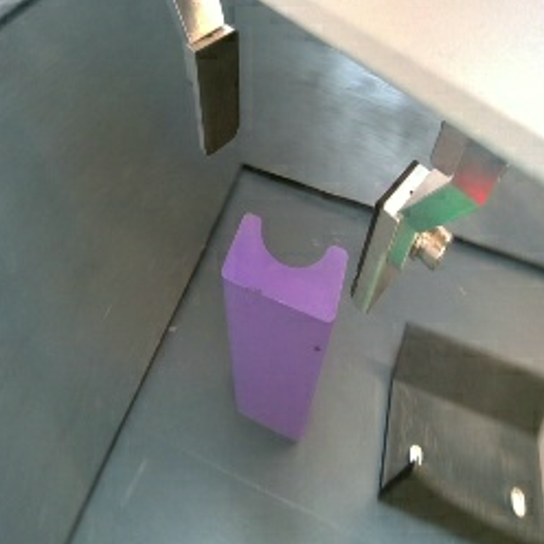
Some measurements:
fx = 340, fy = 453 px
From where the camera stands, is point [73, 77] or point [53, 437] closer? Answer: point [53, 437]
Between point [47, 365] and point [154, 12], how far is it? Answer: about 27.7 centimetres
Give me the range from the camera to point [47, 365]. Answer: about 24.3 centimetres
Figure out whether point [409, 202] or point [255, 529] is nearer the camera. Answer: point [409, 202]
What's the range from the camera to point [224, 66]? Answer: about 14.5 centimetres
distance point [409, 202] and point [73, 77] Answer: about 29.3 centimetres
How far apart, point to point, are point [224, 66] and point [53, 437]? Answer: about 22.8 centimetres
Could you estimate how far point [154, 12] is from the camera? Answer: about 34.9 centimetres
